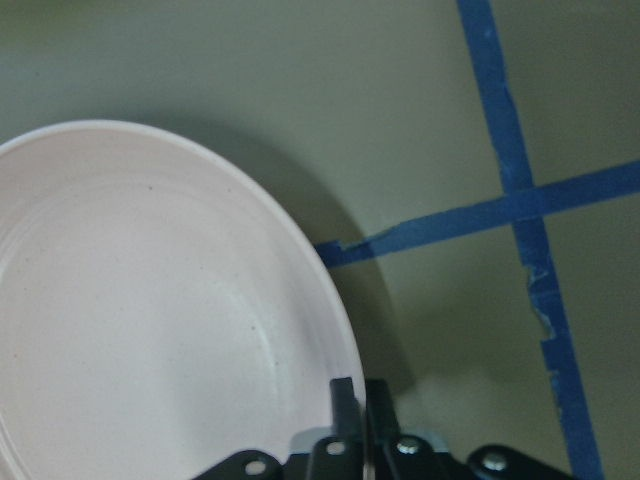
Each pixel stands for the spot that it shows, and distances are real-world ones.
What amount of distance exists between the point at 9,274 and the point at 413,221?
0.172m

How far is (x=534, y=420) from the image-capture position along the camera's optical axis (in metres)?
0.170

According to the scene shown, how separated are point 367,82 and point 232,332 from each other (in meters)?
0.107

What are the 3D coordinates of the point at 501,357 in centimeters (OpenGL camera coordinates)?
(6.3, -4.3, -17.0)

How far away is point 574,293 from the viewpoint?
162 mm

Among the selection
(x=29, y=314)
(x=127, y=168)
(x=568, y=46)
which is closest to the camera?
(x=568, y=46)

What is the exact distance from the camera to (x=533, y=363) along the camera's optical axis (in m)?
0.168

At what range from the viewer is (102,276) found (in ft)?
0.638

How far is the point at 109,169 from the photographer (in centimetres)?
17.7

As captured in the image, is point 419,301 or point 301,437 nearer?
point 301,437

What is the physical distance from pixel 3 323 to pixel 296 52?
0.172 m

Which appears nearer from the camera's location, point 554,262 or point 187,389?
point 554,262

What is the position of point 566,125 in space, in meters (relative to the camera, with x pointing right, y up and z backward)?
(0.079, 0.038, -0.154)

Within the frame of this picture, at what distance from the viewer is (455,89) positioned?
0.524ft

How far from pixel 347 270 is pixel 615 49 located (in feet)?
0.376

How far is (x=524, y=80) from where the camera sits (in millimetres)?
155

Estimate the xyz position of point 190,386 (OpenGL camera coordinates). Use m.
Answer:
(-0.056, -0.061, -0.192)

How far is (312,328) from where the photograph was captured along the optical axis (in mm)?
169

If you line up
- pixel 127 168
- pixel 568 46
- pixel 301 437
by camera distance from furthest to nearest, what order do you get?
pixel 127 168, pixel 568 46, pixel 301 437

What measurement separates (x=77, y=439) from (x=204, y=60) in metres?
0.172

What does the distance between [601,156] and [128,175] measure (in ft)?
0.550

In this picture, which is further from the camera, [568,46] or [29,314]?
[29,314]

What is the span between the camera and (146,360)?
0.195m
